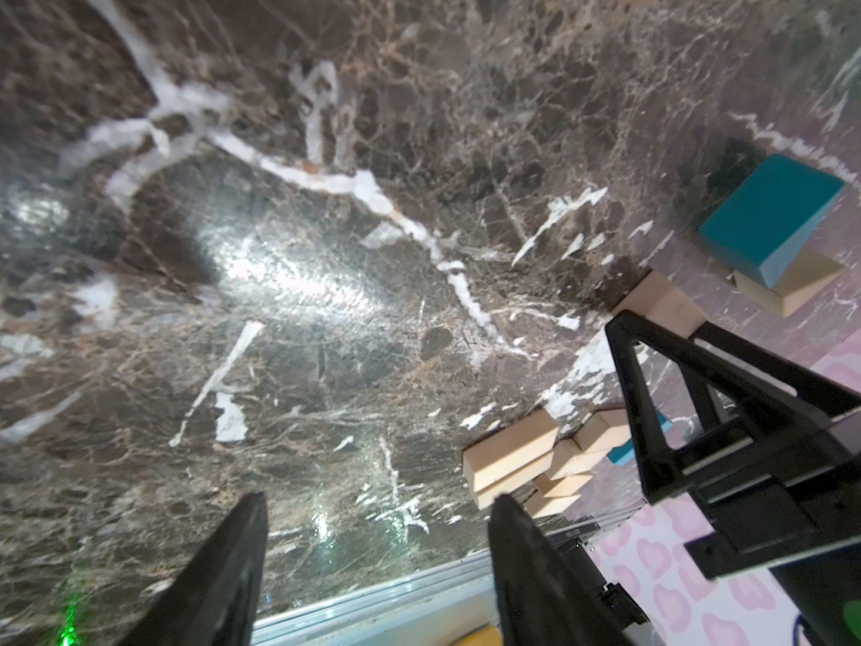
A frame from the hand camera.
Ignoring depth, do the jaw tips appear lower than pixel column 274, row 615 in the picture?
No
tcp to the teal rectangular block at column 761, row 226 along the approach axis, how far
Approx. 10.5 centimeters
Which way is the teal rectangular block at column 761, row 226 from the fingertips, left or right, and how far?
Right 16.9 centimeters
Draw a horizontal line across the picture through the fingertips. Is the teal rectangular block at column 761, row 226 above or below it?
Above
